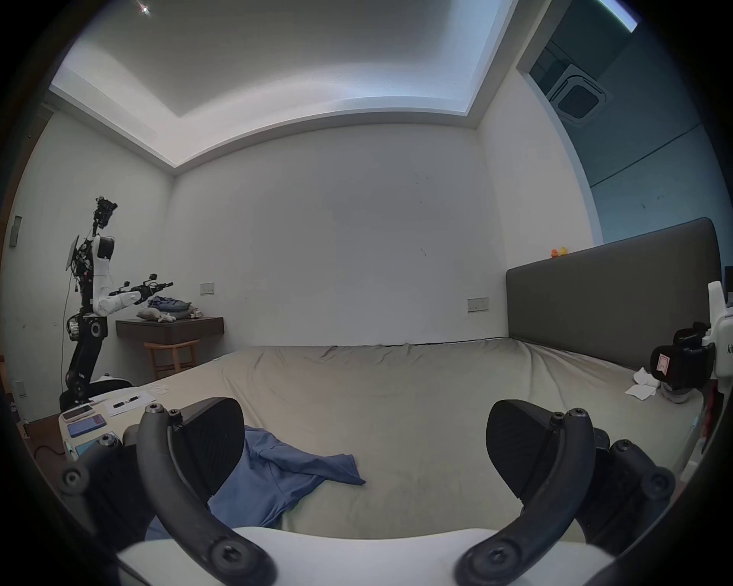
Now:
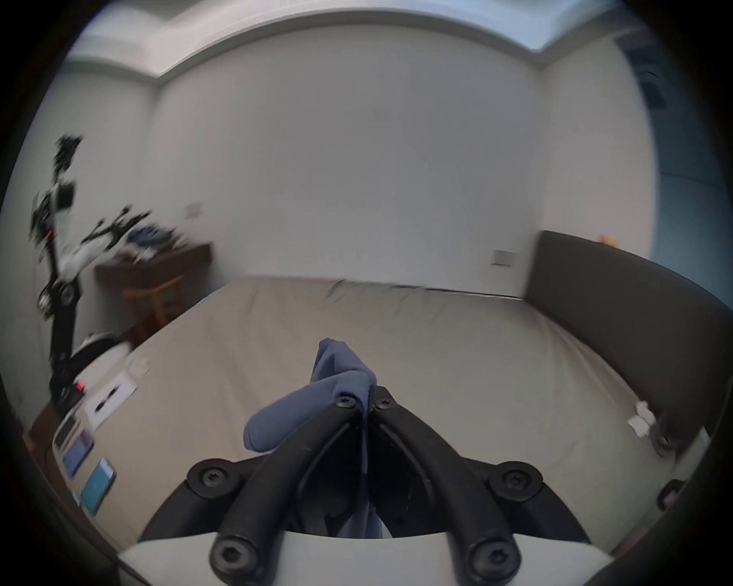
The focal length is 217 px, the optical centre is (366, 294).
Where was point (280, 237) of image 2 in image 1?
[282, 311]
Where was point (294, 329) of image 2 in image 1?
[290, 375]
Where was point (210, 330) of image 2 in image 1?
[221, 375]
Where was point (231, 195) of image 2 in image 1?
[241, 276]
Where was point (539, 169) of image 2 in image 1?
[493, 217]
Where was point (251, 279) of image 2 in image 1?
[257, 347]
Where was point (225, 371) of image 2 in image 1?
[231, 396]
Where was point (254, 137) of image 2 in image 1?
[258, 228]
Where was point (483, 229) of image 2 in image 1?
[453, 282]
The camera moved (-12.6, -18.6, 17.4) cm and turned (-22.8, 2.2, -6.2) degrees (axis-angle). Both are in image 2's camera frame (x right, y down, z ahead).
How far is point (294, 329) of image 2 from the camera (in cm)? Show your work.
Same point in image 1: (290, 375)
Lens distortion: too large to triangulate
Depth by eye ≈ 80.5 cm
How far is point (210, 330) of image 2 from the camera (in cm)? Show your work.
Same point in image 1: (221, 375)
Lens distortion: too large to triangulate
Depth by eye ≈ 72.1 cm
